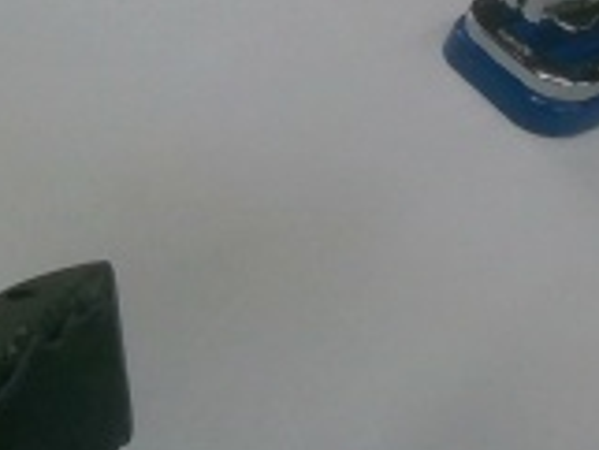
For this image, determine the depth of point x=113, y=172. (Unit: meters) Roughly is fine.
0.22 metres

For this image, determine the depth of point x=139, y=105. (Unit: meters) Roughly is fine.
0.24 metres

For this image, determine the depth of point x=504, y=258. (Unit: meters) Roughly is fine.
0.20 metres

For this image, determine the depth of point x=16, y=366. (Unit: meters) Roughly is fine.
0.07 metres

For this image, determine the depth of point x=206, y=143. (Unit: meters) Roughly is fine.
0.23 metres

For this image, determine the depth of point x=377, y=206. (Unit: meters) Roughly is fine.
0.21 metres

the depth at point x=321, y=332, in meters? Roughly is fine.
0.18 metres

